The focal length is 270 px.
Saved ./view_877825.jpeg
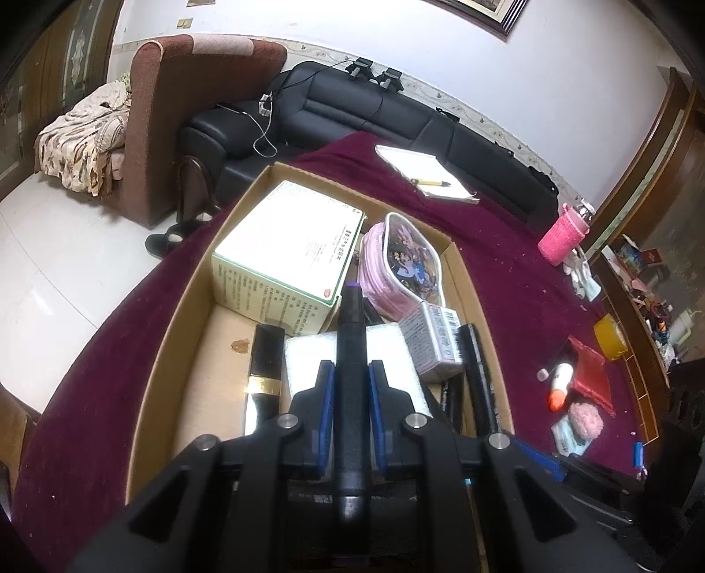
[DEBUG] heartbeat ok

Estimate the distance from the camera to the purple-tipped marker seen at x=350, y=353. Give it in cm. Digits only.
12.4
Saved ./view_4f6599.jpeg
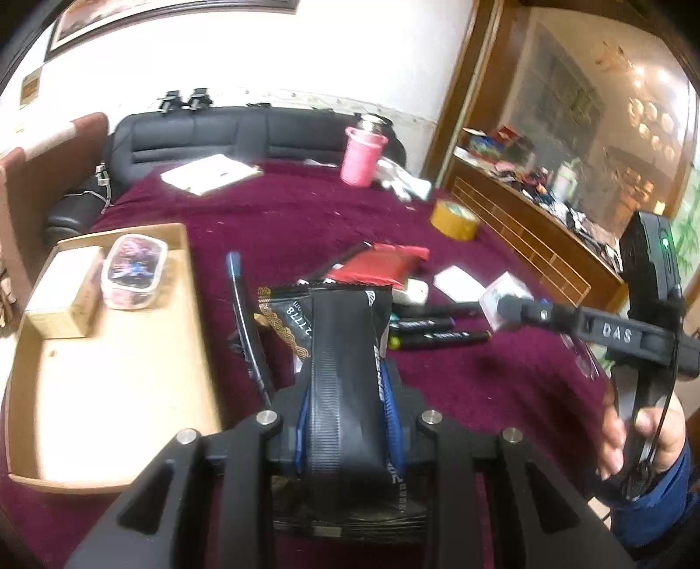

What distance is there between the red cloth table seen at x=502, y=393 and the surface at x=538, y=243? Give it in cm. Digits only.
96.4
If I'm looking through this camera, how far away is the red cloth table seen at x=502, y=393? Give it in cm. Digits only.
25.9
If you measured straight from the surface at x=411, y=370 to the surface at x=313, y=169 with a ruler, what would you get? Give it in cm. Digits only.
60.7
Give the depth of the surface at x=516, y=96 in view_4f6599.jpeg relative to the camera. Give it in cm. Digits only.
107.5
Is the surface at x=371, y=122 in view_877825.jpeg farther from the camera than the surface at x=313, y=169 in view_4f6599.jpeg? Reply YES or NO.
YES.
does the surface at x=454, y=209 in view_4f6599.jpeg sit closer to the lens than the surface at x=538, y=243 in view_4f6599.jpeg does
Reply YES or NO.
YES.
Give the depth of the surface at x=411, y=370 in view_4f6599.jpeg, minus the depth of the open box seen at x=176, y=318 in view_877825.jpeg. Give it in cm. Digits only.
15.6
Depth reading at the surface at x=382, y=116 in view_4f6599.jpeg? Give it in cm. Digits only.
153.7
